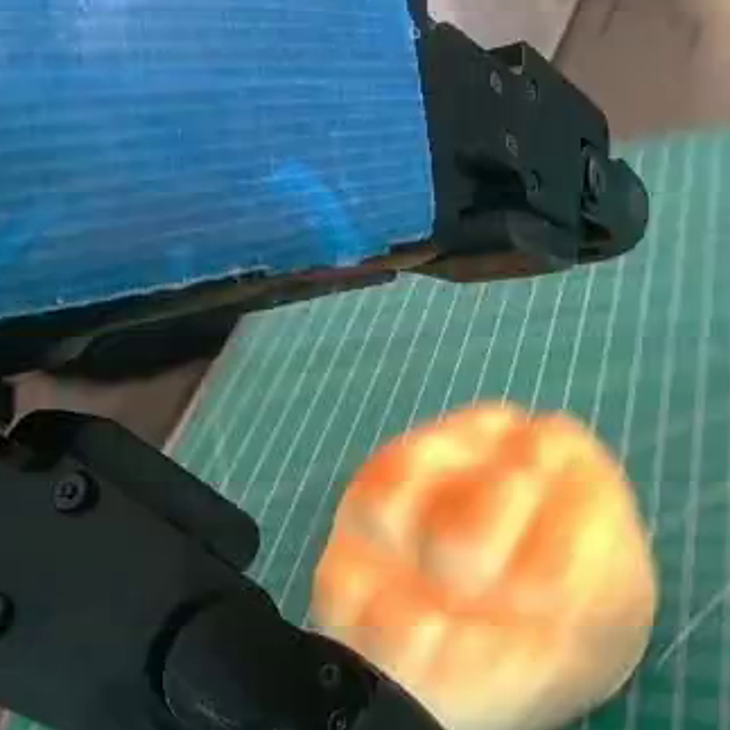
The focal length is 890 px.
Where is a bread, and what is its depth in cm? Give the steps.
Position in the image: (487, 570)
Edges: (371, 457), (624, 679)
Span in the image = sqrt((624 - 371)^2 + (679 - 457)^2) = 337 px
Actual span: about 7.3 cm
Distance = focal length * actual span / span in the image = 890 * 7.3 / 337 = 19.3 cm
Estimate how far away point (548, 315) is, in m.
0.299
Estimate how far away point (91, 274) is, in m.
0.065
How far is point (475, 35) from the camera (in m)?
1.537
